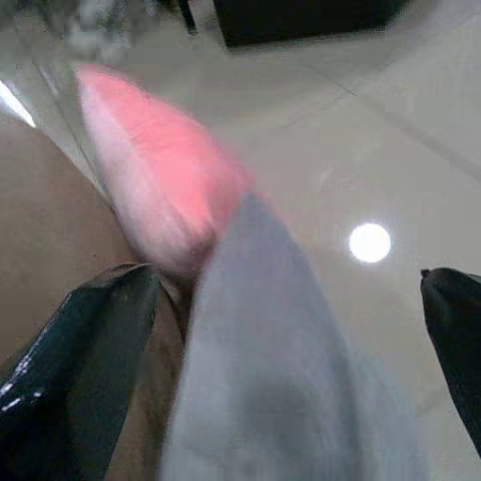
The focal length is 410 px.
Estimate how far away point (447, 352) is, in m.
0.09
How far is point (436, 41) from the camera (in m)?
0.81
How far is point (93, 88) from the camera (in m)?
0.39
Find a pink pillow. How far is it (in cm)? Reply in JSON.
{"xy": [161, 175], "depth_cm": 31.9}
